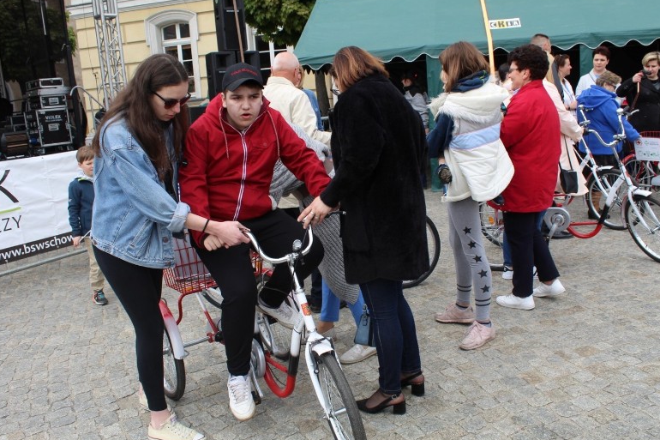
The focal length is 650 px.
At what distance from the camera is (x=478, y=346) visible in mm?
4360

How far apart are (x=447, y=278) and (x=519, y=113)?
1.91 meters

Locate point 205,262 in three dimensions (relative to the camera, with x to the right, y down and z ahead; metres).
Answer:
(-0.63, 0.21, 3.31)

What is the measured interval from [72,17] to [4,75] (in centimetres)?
435

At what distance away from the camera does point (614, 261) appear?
608 centimetres

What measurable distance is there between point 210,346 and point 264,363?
4.04ft

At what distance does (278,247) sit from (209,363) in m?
1.42

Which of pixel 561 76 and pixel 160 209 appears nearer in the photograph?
pixel 160 209

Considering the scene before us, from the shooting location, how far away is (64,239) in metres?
7.36

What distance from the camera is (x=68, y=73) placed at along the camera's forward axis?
53.2 ft

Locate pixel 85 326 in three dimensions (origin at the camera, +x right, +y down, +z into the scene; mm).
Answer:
(-2037, 885, 5430)

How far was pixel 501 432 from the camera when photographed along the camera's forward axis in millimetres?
3321

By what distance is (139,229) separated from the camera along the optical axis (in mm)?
3090

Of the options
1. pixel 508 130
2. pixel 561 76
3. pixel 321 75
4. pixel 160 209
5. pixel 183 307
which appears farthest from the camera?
pixel 321 75

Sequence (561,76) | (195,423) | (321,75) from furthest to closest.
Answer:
1. (321,75)
2. (561,76)
3. (195,423)

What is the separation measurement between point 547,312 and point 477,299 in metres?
0.84

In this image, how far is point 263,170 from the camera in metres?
3.42

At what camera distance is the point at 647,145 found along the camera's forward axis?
7089mm

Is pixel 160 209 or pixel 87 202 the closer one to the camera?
pixel 160 209

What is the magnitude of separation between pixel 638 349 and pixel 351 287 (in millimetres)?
1889

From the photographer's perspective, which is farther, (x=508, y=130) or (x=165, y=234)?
(x=508, y=130)

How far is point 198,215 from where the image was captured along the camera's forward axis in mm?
3129

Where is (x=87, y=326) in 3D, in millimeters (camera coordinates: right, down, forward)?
(-2014, 884, 5426)
